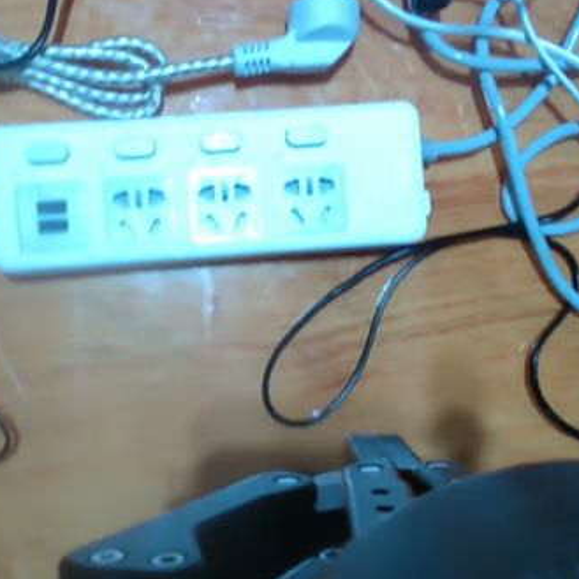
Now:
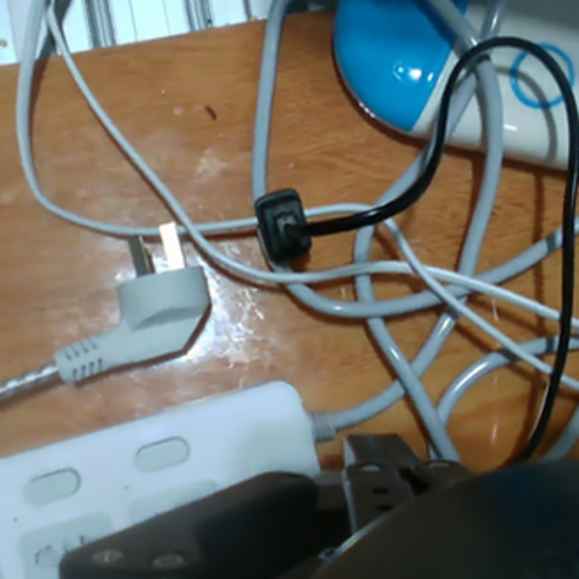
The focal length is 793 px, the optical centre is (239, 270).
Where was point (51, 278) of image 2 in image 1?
out of view
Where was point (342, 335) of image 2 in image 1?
[452, 89]
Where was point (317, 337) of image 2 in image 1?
[432, 86]
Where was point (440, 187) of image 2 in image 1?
out of view
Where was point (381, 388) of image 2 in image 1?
[478, 132]
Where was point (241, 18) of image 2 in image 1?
out of view
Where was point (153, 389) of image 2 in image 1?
[297, 101]
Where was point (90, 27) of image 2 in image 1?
out of view
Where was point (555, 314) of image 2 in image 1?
out of view
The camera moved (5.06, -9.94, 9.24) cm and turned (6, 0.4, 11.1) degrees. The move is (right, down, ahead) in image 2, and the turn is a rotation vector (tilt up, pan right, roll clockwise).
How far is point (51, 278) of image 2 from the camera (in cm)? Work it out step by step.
Same point in image 1: out of view, so can't triangulate
Depth by eye ≈ 34.3 cm
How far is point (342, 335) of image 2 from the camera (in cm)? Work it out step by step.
Same point in image 1: (452, 89)
Lens distortion: small
Without the rotation = (452, 89) rotated by (-6, -0.4, -11.1) degrees = (412, 138)
Parallax in y = 138 − 335 = -197 px
Pixels from centre = 138 − 270 = -132 px
Depth = (focal length × move down − pixels from centre × move ahead) / parallax = (793 × (-9.94) − (-132) × 9.24) / (-197) = (-7882.42 − (-1219.68)) / (-197) = -6662.74 / (-197) = 33.8 cm
